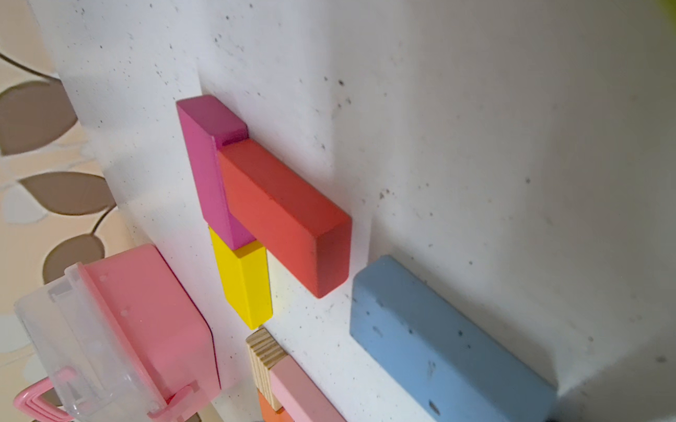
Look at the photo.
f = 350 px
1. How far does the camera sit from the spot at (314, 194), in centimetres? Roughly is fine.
13 centimetres
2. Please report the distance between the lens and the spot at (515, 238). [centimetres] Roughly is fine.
7 centimetres
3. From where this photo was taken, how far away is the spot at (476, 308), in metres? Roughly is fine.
0.09 metres
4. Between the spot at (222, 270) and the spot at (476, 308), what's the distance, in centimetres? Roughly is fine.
16 centimetres
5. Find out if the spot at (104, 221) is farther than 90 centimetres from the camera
No
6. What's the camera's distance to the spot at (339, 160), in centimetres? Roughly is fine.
12 centimetres
